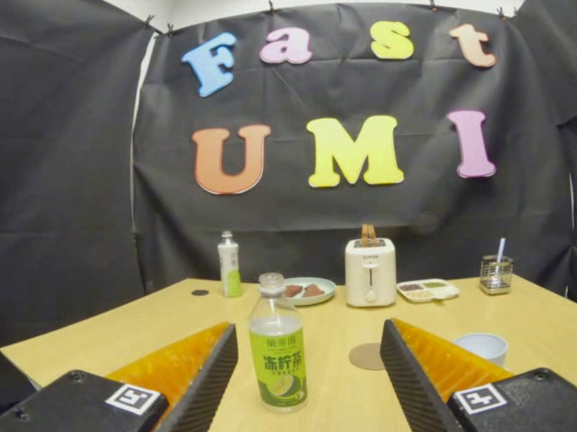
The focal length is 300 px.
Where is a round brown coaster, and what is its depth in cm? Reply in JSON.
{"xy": [364, 355], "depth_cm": 42.3}
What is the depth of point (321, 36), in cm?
100.1
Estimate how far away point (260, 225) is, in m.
1.027
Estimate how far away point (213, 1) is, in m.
1.062
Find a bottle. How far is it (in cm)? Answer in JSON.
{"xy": [274, 319], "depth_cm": 28.1}
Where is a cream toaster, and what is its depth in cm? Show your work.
Pixel: (368, 252)
Edge pixels: (346, 272), (395, 271)
Apparent size = √((395 - 346)² + (272 - 271)²) = 49 px
True size ≈ 11.8 cm
Distance from the camera = focal length · true size / apparent size = 300 · 11.8 / 49 = 72.2 cm
